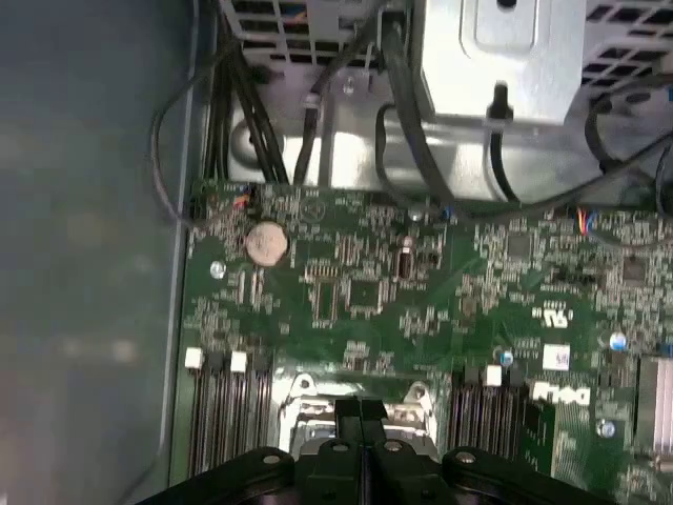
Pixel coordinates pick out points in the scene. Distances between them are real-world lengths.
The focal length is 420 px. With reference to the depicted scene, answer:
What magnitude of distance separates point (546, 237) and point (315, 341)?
0.411 ft

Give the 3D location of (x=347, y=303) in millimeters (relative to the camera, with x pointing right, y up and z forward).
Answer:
(5, -23, 205)

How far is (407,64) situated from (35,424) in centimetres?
15.1

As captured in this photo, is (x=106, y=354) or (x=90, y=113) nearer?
(x=90, y=113)

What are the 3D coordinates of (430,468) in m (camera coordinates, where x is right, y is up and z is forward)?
(0.024, -0.053, 0.103)

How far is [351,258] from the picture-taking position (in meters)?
0.205

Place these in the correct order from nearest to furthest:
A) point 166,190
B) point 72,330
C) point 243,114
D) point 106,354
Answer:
point 72,330
point 106,354
point 166,190
point 243,114

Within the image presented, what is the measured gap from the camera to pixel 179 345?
0.205 m

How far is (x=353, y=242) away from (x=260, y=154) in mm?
67

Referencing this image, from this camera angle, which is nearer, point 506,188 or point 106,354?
point 106,354

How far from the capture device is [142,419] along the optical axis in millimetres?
177

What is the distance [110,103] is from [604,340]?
23.5 centimetres

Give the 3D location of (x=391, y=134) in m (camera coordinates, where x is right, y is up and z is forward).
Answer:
(0.029, 0.065, 0.220)

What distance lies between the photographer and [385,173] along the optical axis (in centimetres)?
21.7

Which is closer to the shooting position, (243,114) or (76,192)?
(76,192)

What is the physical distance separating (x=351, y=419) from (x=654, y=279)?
17.2 cm

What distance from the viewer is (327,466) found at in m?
0.101

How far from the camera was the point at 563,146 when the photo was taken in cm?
22.0

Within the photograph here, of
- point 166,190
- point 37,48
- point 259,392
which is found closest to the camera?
point 37,48

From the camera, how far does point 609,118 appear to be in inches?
8.71

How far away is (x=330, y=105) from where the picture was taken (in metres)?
0.220

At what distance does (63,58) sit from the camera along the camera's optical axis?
110 millimetres

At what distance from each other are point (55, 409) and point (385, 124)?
187 millimetres
